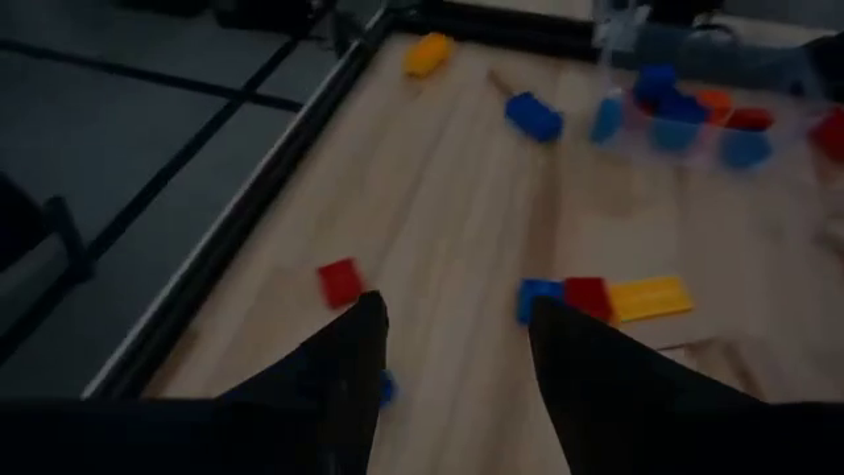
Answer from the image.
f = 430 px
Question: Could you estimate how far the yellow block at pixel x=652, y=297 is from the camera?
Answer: Around 13.3 in

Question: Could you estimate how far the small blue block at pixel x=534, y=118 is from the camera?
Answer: Around 18.7 in

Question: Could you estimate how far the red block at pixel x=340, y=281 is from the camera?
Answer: Around 13.7 in

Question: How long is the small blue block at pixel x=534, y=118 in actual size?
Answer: Around 2.9 in

